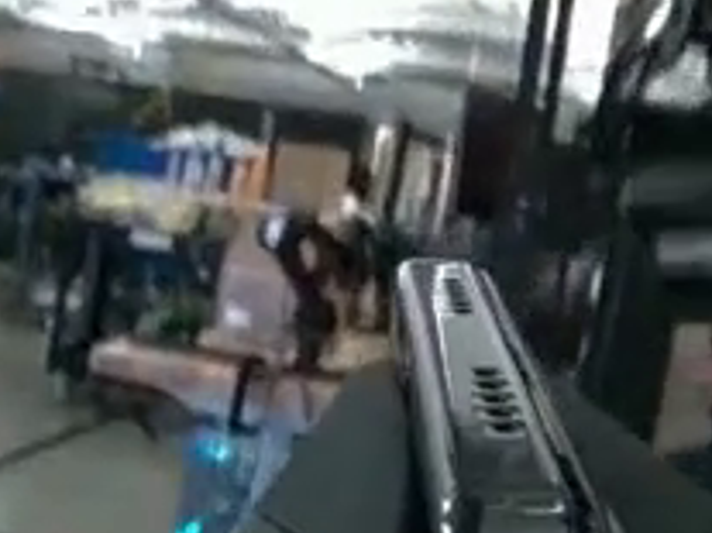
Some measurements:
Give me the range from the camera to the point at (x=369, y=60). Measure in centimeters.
497.1 cm
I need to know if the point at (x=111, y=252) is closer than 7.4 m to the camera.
yes
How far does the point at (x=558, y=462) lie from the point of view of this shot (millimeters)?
82 mm
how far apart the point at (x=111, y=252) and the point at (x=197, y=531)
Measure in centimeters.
225.6 cm
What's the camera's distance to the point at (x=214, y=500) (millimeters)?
2606 mm
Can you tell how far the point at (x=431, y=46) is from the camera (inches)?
196.4 in
